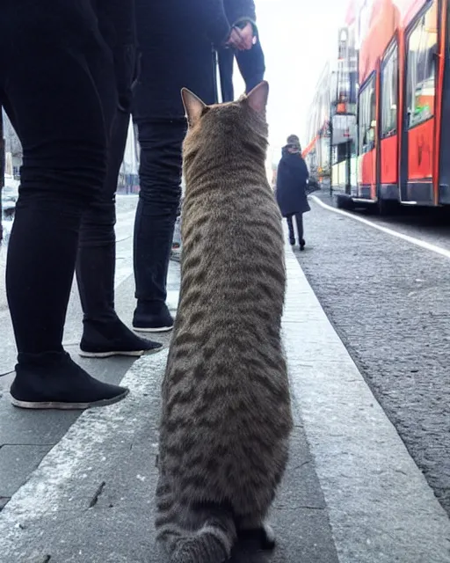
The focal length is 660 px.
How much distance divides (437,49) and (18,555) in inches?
318

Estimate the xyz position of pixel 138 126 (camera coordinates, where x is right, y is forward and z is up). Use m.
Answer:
(-0.42, 3.24, 0.76)

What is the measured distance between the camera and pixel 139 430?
2.03m

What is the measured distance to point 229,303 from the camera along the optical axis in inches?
59.6

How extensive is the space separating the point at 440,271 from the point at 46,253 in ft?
14.4

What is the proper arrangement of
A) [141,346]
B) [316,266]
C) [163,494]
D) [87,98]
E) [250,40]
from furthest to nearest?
[316,266] → [250,40] → [141,346] → [87,98] → [163,494]

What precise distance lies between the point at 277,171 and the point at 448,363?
21.6 feet

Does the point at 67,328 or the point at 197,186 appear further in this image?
the point at 67,328

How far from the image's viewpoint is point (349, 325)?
3695 mm

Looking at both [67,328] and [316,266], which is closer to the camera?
[67,328]

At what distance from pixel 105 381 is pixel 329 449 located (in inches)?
38.5

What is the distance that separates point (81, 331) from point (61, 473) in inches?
67.9

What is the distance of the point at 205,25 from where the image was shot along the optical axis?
9.80ft

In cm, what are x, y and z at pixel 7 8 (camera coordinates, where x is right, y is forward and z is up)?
(-65, 199, 82)

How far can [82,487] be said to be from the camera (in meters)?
1.67

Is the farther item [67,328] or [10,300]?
[67,328]

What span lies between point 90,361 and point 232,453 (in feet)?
5.14

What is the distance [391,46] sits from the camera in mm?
11008

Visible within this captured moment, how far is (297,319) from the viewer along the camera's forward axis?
363 cm

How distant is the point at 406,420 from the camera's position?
2215mm

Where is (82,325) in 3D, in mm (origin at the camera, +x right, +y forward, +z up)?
(-760, 3533, -236)

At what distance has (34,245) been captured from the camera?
2094mm

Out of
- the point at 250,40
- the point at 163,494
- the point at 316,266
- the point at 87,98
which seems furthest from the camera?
the point at 316,266
